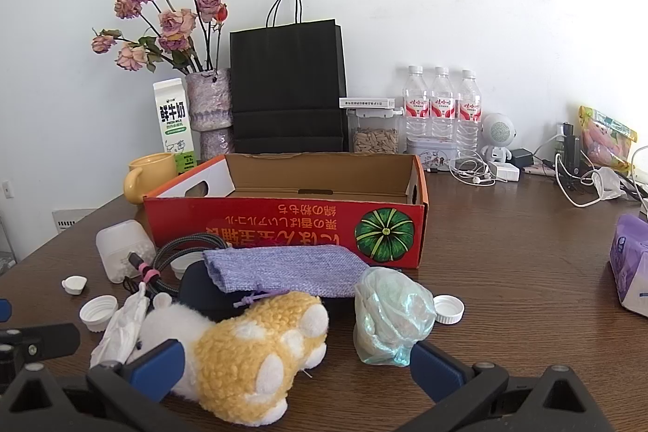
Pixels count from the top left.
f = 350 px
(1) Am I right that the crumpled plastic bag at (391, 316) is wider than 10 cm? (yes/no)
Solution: No.
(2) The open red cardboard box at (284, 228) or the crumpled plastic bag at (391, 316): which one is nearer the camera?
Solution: That's the crumpled plastic bag.
